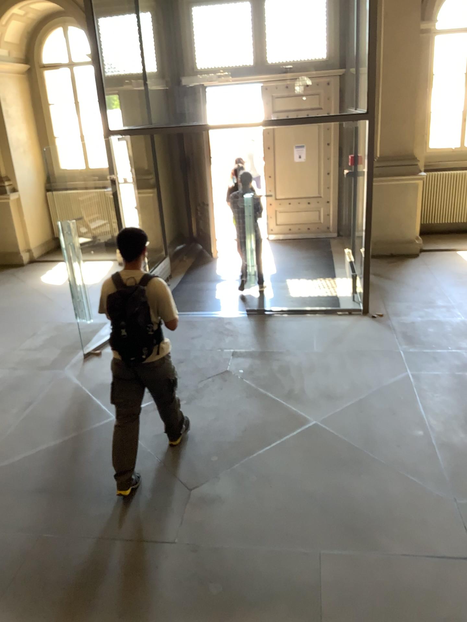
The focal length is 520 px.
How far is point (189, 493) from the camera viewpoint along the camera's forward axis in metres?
3.66

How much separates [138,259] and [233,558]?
77.4 inches

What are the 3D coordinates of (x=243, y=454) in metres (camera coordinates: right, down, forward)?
(0.08, 1.17, 4.05)

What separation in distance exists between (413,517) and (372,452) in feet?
2.27

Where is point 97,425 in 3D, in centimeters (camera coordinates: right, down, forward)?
(-119, 106, 457)

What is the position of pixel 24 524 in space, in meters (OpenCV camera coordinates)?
(-1.39, 1.47, 3.47)

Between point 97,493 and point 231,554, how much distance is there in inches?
44.3

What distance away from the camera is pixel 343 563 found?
302cm

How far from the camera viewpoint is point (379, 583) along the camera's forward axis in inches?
114

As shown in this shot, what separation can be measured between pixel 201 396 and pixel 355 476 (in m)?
1.75

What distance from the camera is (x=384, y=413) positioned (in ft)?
14.5

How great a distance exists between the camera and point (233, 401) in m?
4.84

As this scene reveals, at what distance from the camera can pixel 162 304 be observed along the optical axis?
349 cm

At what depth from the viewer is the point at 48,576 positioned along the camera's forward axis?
10.1 ft

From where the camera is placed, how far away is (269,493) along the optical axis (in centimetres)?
361

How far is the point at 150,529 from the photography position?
336cm

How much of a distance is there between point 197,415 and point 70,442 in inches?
42.8
